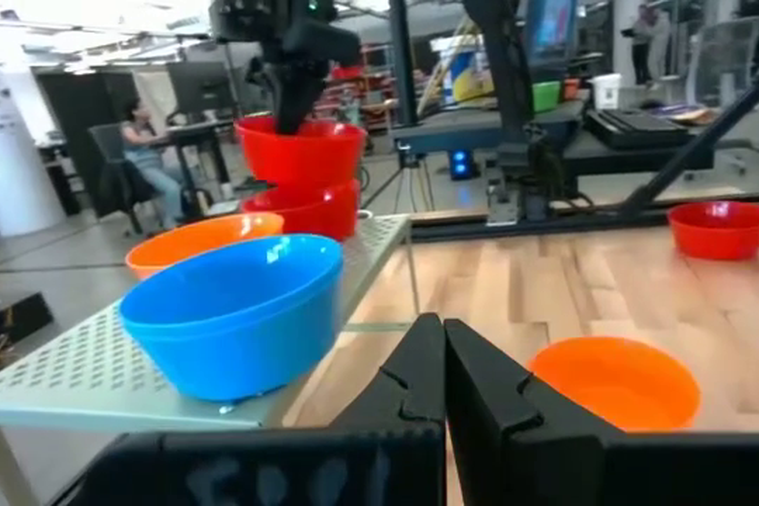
The side of the image the red bowl at column 703, row 231 must move toward to reach the orange mini bowl at column 210, row 234 is the left.
Measured against the blue bowl at column 231, row 316, the red bowl at column 703, row 231 falls to the right in the image.
The way the blue bowl at column 231, row 316 must go, vertically in the frame, to land at the red bowl at column 703, row 231 is up.
The answer for where the blue bowl at column 231, row 316 is vertically in the image relative to the orange mini bowl at column 210, row 234 is down.
In distance from the camera, the orange mini bowl at column 210, row 234 compared with the red bowl at column 703, row 231 is closer.
toward the red bowl at column 703, row 231, the camera-relative depth direction for the blue bowl at column 231, row 316: farther
